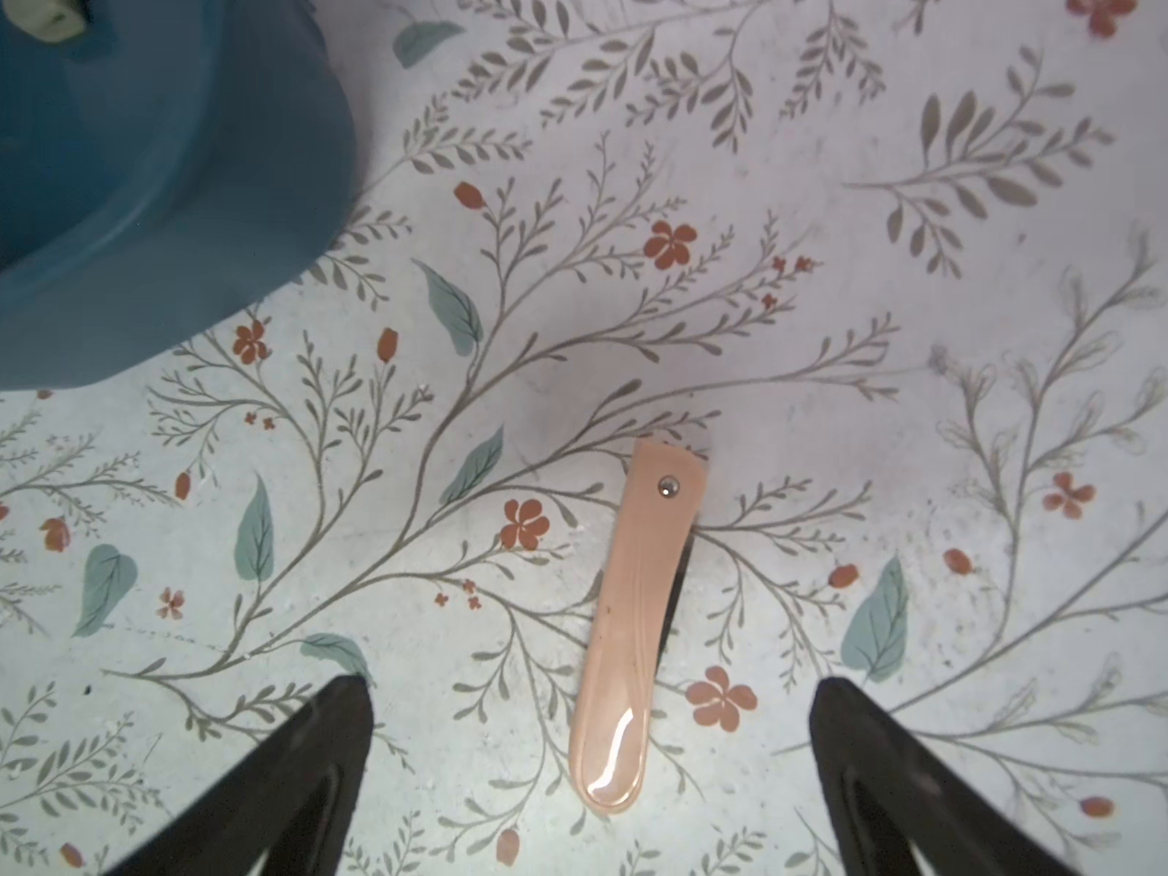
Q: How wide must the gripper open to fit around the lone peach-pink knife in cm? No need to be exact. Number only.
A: 2
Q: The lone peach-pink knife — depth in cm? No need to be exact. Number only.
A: 14
